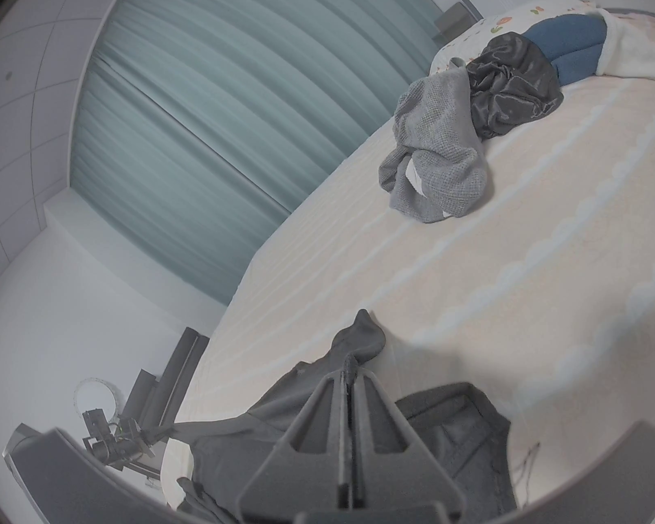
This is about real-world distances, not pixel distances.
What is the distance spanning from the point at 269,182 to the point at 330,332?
1.479m

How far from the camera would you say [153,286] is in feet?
6.340

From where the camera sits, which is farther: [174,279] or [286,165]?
[174,279]

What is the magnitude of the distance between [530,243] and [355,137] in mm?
1376

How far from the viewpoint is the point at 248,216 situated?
1709 mm

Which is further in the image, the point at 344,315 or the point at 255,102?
the point at 255,102

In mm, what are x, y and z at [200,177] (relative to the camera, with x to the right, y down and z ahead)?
(-1049, -683, 1530)

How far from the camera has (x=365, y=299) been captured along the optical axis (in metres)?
0.249

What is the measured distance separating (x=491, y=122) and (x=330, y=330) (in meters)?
0.359

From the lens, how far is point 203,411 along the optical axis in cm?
49.5

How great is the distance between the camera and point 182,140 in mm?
1336

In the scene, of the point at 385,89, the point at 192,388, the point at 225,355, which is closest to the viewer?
the point at 225,355

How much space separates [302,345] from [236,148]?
156.2 cm

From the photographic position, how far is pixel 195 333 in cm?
203.5

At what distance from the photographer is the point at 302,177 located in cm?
144.6

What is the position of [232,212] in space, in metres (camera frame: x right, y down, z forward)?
(-0.808, -0.421, 1.700)

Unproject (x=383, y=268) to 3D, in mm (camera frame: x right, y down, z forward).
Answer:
(70, 8, 258)

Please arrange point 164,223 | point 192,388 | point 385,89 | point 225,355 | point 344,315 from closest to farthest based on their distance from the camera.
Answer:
point 344,315 < point 225,355 < point 192,388 < point 385,89 < point 164,223

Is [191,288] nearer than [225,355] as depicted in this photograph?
No

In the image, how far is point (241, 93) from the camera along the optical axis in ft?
3.699

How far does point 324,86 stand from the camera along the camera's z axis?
1079mm

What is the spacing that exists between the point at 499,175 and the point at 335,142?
1302mm

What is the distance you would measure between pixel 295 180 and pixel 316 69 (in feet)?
2.467
